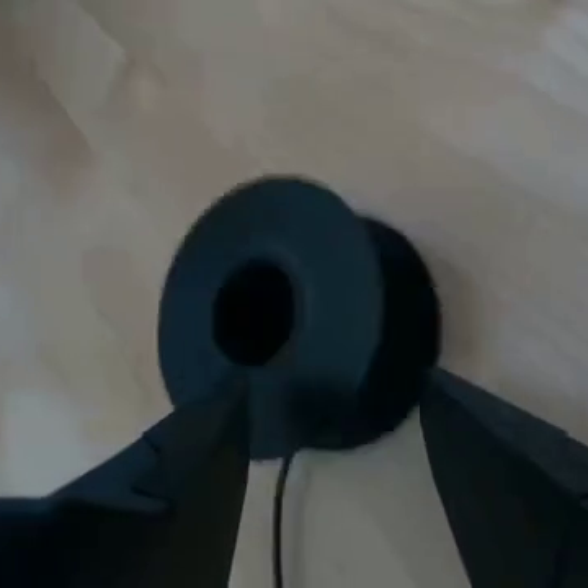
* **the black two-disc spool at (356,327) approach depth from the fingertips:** 0.7 cm
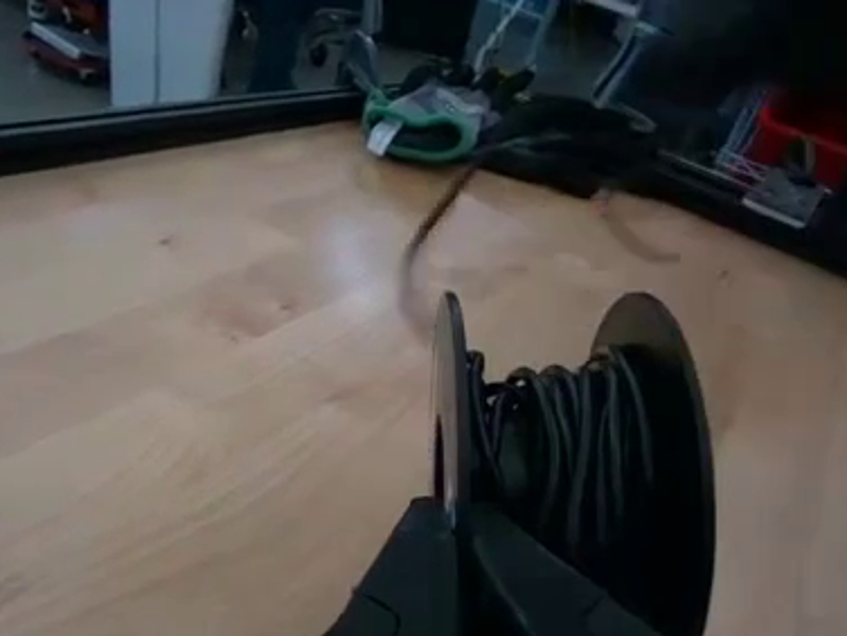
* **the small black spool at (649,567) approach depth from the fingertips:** 0.5 cm
